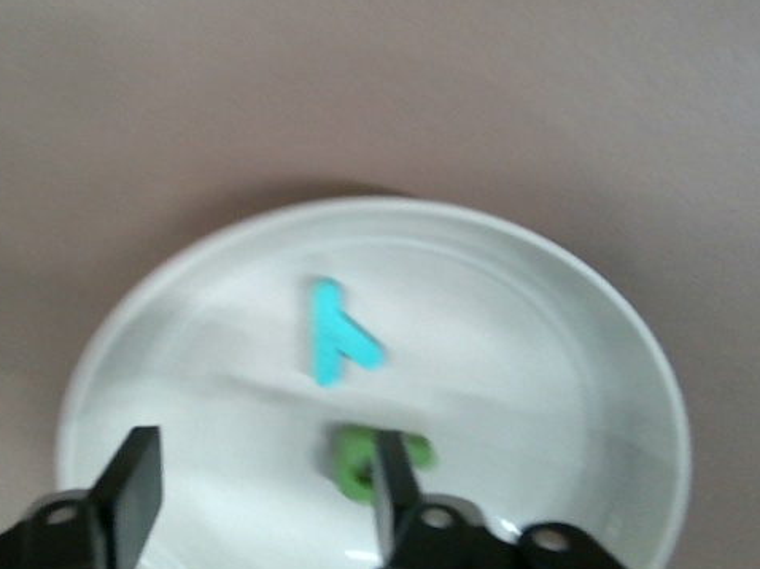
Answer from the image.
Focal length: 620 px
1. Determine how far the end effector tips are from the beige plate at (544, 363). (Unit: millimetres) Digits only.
97
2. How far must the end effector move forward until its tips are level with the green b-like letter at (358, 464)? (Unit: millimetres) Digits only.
45
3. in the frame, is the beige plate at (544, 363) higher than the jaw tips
yes
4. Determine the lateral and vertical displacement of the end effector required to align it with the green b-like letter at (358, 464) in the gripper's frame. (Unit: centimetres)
right by 2.8, then down by 2.4
